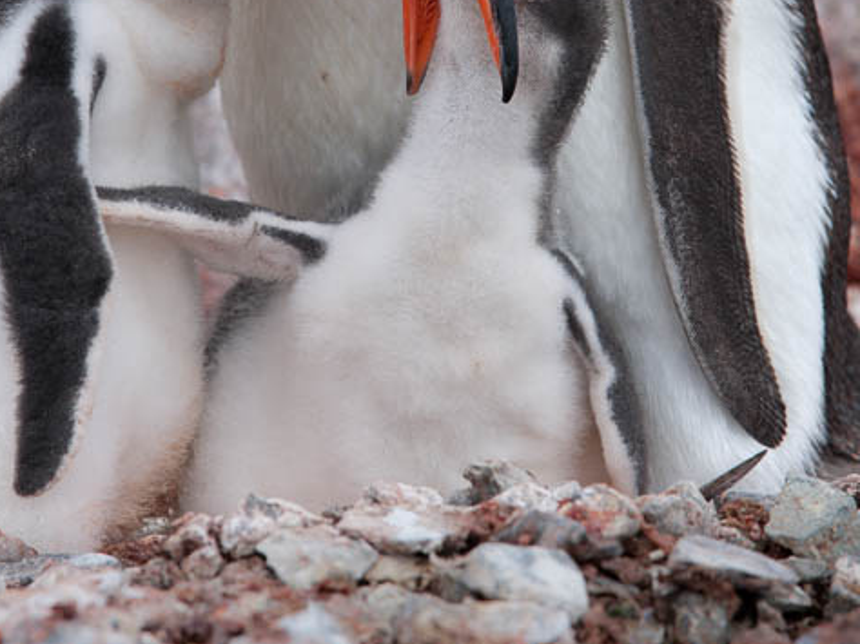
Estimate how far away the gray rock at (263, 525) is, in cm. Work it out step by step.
Edges: (223, 554), (311, 511)
Physical size ≈ 11.6 cm
Size in pixels = √((311 − 223)² + (554 − 511)²) = 98 px
Focal length ≈ 3720 px
Depth = focal length × physical size ÷ size in pixels = 3720 × 11.6 ÷ 98 = 440.3 cm
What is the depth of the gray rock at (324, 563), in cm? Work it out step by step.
Edges: (263, 561), (377, 554)
Physical size ≈ 12.7 cm
Size in pixels = √((377 − 263)² + (561 − 554)²) = 114 px
Depth = focal length × physical size ÷ size in pixels = 3720 × 12.7 ÷ 114 = 414.4 cm
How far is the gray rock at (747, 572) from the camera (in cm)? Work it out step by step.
Edges: (668, 558), (809, 596)
Physical size ≈ 16.1 cm
Size in pixels = √((809 − 668)² + (596 − 558)²) = 146 px
Depth = focal length × physical size ÷ size in pixels = 3720 × 16.1 ÷ 146 = 410.2 cm
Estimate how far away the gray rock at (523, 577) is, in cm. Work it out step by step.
Edges: (441, 570), (588, 607)
Physical size ≈ 16.3 cm
Size in pixels = √((588 − 441)² + (607 − 570)²) = 152 px
Depth = focal length × physical size ÷ size in pixels = 3720 × 16.3 ÷ 152 = 398.9 cm
